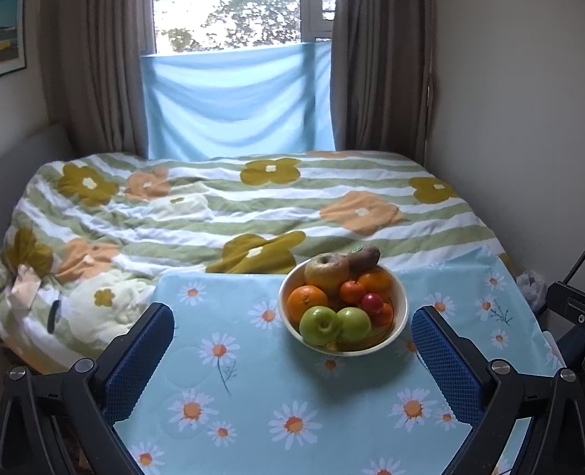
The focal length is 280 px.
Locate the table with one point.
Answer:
(296,472)

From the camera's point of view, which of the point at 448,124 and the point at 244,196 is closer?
the point at 244,196

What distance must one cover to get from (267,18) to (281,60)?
0.901 feet

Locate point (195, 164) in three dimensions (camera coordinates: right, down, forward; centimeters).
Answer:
(-46.0, -34.3, 125.6)

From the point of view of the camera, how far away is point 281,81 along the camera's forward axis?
55.50 inches

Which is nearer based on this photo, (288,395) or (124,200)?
(288,395)

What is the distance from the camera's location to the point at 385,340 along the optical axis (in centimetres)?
34.6

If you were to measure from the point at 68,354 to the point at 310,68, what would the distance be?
5.527ft

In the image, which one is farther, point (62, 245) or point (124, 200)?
point (124, 200)

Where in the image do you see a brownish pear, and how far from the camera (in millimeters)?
(327, 268), 414 millimeters

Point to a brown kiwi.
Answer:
(363, 258)

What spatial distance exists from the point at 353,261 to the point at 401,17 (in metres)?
1.413

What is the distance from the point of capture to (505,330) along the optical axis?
36.0 centimetres

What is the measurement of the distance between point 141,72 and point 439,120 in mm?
1650

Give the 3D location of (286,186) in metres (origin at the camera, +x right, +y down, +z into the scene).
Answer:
(-0.024, -0.205, 1.115)

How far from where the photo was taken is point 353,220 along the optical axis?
921 mm

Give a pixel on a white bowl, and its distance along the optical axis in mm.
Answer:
[397,330], 360 mm

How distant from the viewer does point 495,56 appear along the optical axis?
0.732m

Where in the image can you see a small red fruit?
(372, 301)

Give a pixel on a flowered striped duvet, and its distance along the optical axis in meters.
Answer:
(228, 211), 1.006 meters

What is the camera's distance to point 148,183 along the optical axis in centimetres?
116.8

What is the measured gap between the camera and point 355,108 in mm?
1425

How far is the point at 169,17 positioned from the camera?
1.108 metres
